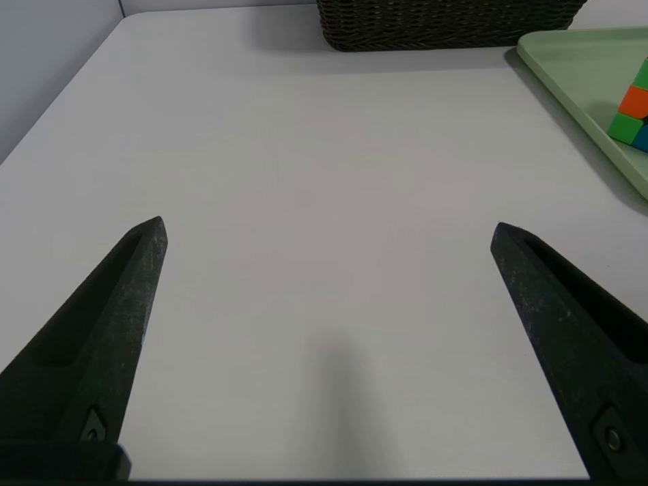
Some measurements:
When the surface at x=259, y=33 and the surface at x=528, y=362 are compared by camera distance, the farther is the surface at x=259, y=33.
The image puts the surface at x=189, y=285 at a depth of 22.7 cm.
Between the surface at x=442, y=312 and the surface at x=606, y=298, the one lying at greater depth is the surface at x=442, y=312.
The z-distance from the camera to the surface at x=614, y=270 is 23.4 cm.
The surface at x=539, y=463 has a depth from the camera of 16.7 cm.
